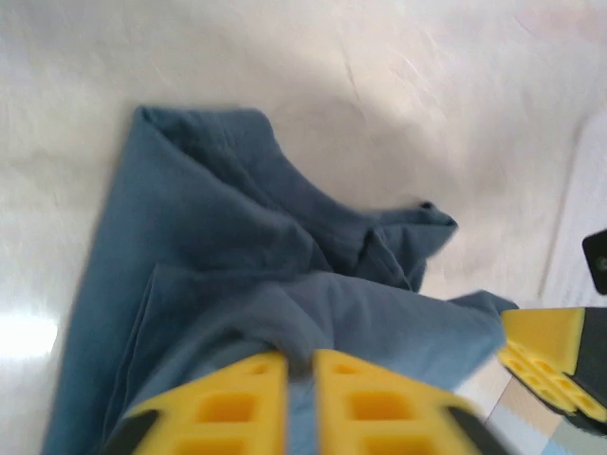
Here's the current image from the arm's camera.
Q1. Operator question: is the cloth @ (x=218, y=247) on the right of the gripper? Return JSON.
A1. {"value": false}

